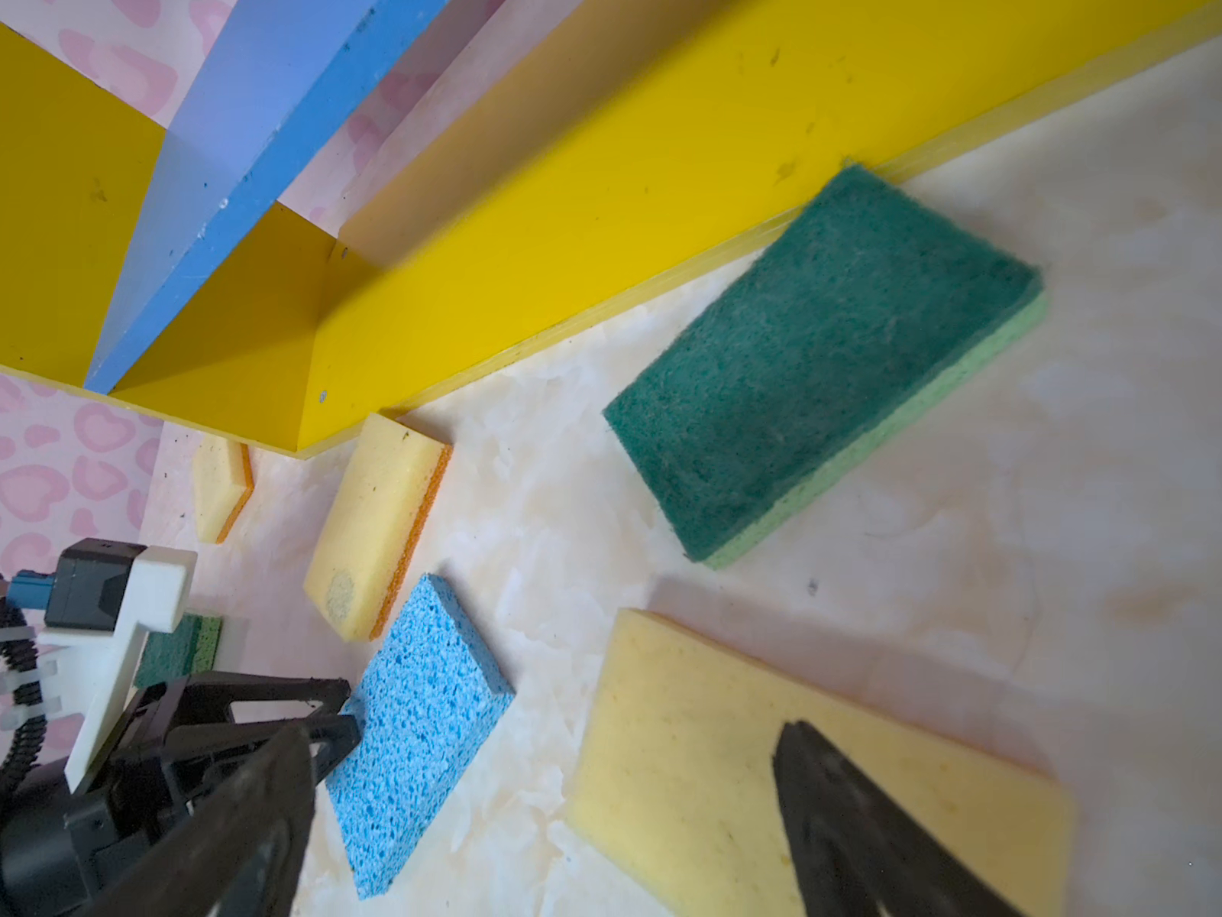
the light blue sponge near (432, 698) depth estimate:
23.7 centimetres
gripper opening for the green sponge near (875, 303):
6.9 centimetres
